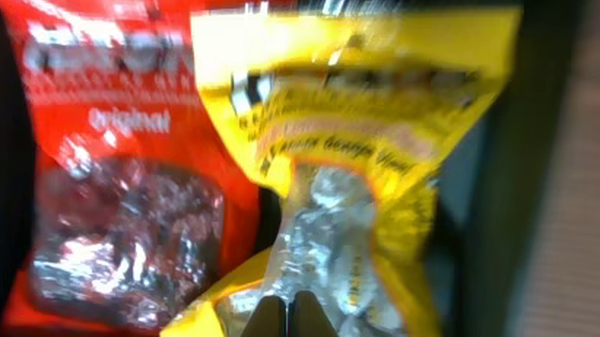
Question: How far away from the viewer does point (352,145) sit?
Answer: 15.6 centimetres

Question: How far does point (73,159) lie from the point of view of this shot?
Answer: 17.9 centimetres

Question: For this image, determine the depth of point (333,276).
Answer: 15.3 centimetres

